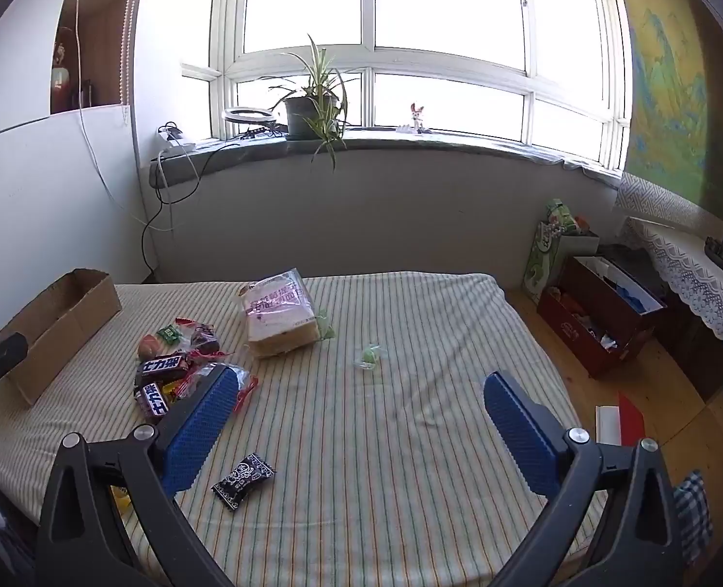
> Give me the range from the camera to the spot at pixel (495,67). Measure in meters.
1.094 m
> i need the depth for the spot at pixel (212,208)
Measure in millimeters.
692 mm
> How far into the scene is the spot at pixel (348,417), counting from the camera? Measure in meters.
0.251 m
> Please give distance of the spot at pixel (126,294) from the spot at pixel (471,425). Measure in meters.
0.562 m
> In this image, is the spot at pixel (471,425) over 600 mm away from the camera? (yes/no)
no
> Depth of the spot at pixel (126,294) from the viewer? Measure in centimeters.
41.6 cm
